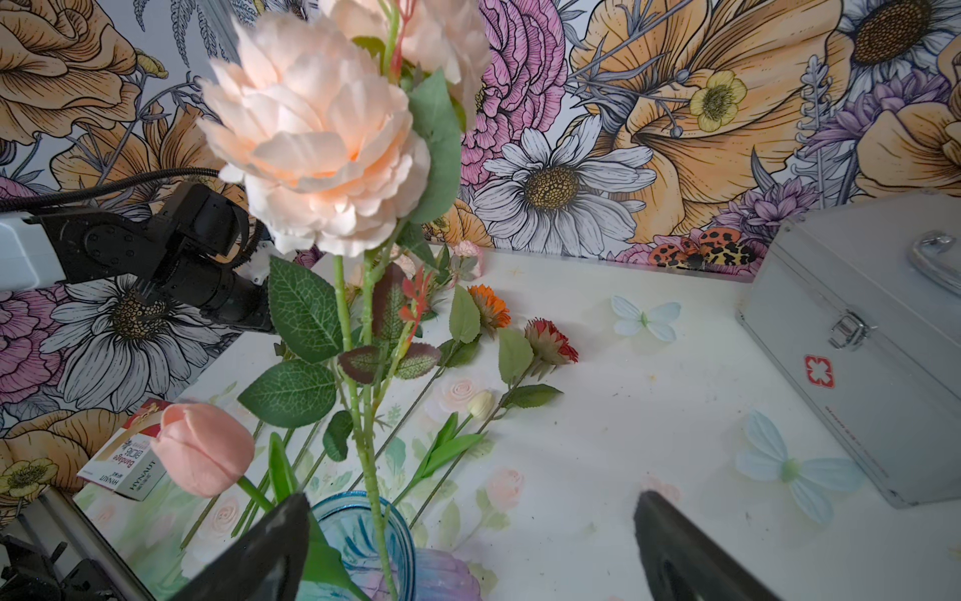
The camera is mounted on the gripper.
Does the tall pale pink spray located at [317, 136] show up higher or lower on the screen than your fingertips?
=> In the image, the tall pale pink spray located at [317, 136] appears higher than the fingertips.
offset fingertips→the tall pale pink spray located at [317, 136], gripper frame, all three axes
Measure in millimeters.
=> The gripper-frame move from the fingertips to the tall pale pink spray located at [317, 136] is 45 mm to the left, 87 mm up and 45 mm forward.
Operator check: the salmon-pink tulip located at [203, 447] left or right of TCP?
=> Measured against the claw, the salmon-pink tulip located at [203, 447] lies left.
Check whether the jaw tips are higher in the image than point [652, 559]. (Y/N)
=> Y.
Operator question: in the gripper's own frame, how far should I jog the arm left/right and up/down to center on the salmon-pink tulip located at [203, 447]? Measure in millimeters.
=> The sideways and vertical offset from the gripper's axis to the salmon-pink tulip located at [203, 447] is 126 mm to the left and 34 mm down.
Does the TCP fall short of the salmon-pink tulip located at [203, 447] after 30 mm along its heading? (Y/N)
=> Y
